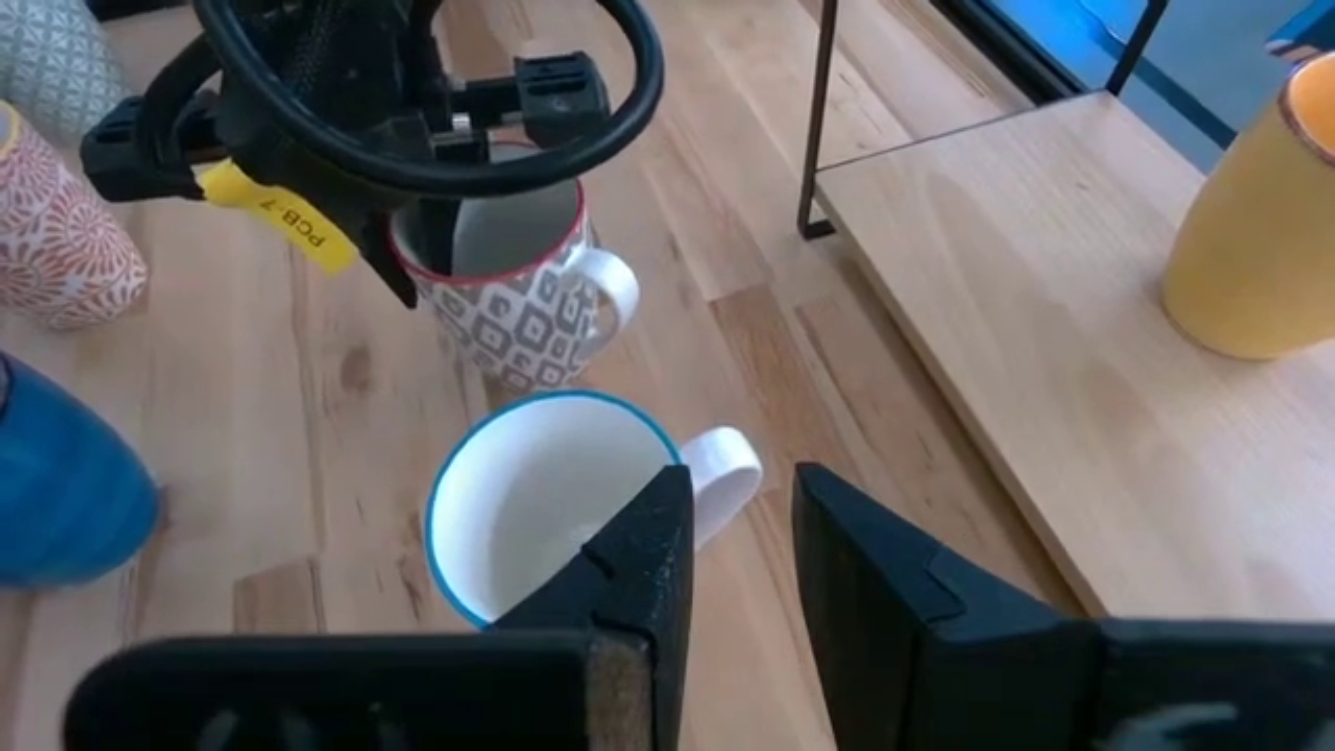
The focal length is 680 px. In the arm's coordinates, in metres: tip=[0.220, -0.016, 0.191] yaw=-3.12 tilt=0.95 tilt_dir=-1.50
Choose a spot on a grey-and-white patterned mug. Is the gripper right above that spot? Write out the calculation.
Grey-and-white patterned mug: pixel (530, 278)
Going straight down, the gripper lands at: (737, 693)
Gap right in the image ≈ -0.075 m
Gap up in the image ≈ 0.133 m
Image right, in the arm's axes = (cos(yaw), sin(yaw)) = (cos(-3.12), sin(-3.12)) = (-1.000, -0.022)
Image up, in the arm's axes = (-sin(yaw), cos(yaw)) = (0.022, -1.000)
Move = gap right · image right + gap up · image up = -0.075 · (-1.000, -0.022) + 0.133 · (0.022, -1.000) = (0.078, -0.131) m
Goal = tip + move = (0.220, -0.016) + (0.078, -0.131) = (0.298, -0.147) m
Distance to move = √(0.078² + (-0.131)²) = 0.152 m
Lined up (within 0.02 m)? 0.152 ≥ 0.02, so no
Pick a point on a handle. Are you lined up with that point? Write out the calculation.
Handle: pixel (720, 457)
Going straight down, the gripper lands at: (737, 693)
Gap right in the image ≈ -0.004 m
Gap up in the image ≈ 0.061 m
Image right, in the arm's axes = (cos(yaw), sin(yaw)) = (cos(-3.12), sin(-3.12)) = (-1.000, -0.022)
Image up, in the arm's axes = (-sin(yaw), cos(yaw)) = (0.022, -1.000)
Move = gap right · image right + gap up · image up = -0.004 · (-1.000, -0.022) + 0.061 · (0.022, -1.000) = (0.005, -0.061) m
Goal = tip + move = (0.220, -0.016) + (0.005, -0.061) = (0.225, -0.077) m
Distance to move = √(0.005² + (-0.061)²) = 0.061 m
Lined up (within 0.02 m)? 0.061 ≥ 0.02, so no
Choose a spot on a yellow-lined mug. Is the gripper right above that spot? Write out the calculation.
Yellow-lined mug: pixel (1248, 278)
Going straight down, the gripper lands at: (737, 693)
Gap right in the image ≈ 0.208 m
Gap up in the image ≈ 0.135 m
Image right, in the arm's axes = (cos(yaw), sin(yaw)) = (cos(-3.12), sin(-3.12)) = (-1.000, -0.022)
Image up, in the arm's axes = (-sin(yaw), cos(yaw)) = (0.022, -1.000)
Move = gap right · image right + gap up · image up = 0.208 · (-1.000, -0.022) + 0.135 · (0.022, -1.000) = (-0.205, -0.140) m
Goal = tip + move = (0.220, -0.016) + (-0.205, -0.140) = (0.015, -0.156) m
Distance to move = √((-0.205)² + (-0.140)²) = 0.248 m
Lined up (within 0.02 m)? 0.248 ≥ 0.02, so no
